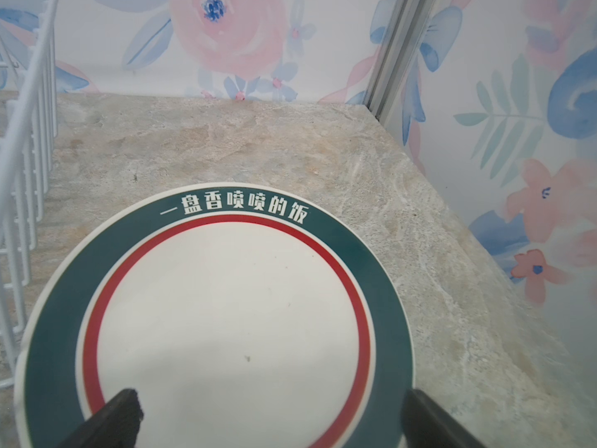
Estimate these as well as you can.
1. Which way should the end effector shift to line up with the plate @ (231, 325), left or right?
left
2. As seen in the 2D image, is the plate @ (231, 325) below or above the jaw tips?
above
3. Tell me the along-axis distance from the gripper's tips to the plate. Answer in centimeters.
about 5.5 cm
